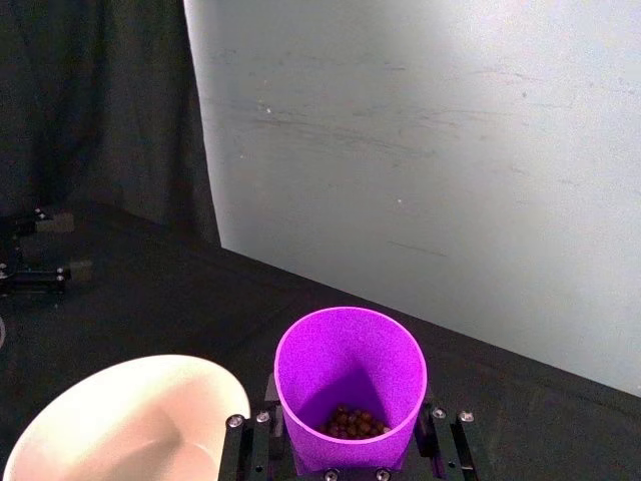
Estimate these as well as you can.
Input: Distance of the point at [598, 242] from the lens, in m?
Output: The point at [598, 242] sits about 0.607 metres away.
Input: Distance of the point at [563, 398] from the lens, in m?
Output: The point at [563, 398] sits about 0.370 metres away.
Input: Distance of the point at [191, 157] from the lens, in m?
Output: The point at [191, 157] sits about 0.897 metres away.
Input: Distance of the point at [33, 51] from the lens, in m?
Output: The point at [33, 51] sits about 0.717 metres away.
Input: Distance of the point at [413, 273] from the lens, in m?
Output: The point at [413, 273] sits about 0.802 metres away.
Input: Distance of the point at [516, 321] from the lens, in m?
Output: The point at [516, 321] sits about 0.720 metres away.
